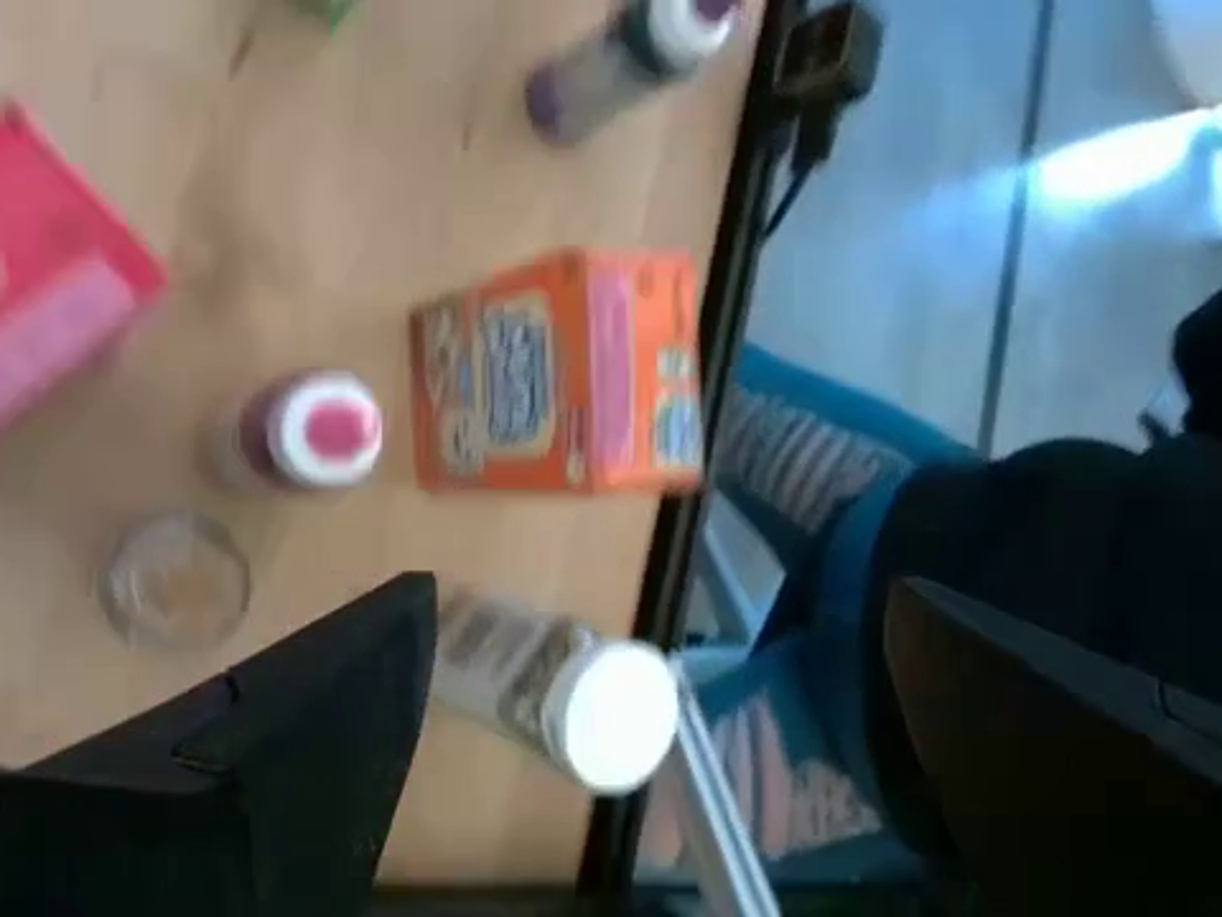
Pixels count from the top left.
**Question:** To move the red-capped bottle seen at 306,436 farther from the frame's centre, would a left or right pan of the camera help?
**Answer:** right

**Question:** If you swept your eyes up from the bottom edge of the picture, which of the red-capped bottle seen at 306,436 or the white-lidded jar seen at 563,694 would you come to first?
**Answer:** the white-lidded jar

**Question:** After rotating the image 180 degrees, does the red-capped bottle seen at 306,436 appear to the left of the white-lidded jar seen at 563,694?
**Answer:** no

